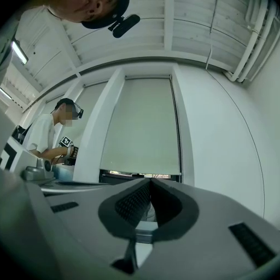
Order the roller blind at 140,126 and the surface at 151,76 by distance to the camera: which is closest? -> roller blind at 140,126
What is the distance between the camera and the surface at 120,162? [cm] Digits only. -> 70.3
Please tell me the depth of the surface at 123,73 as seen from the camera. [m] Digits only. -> 1.084
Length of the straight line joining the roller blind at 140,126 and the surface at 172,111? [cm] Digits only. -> 38.1
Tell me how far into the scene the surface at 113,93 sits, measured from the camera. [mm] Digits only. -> 905
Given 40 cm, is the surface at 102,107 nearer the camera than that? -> no
